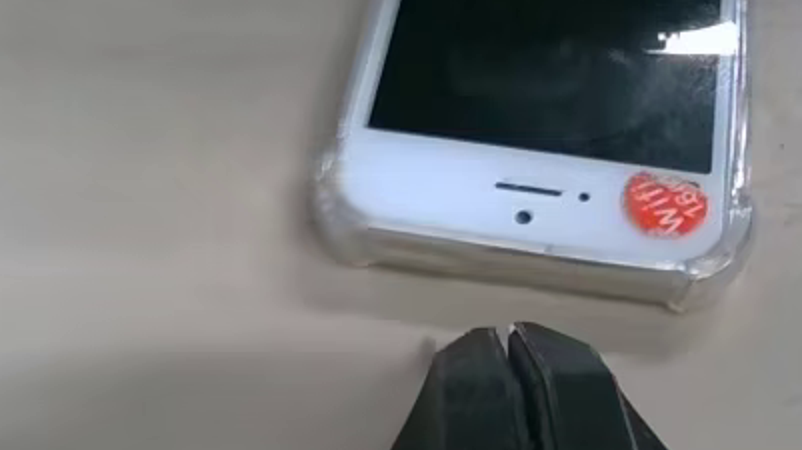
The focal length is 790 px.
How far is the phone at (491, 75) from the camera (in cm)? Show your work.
True size ≈ 5.9 cm
Edges: (353, 75), (743, 75)
Apparent size = 743 − 353 = 390 px
Distance = focal length × true size ÷ apparent size = 790 × 5.9 ÷ 390 = 12.0 cm
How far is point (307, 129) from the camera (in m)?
0.126
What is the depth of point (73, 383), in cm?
10.8
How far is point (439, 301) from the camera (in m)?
0.112
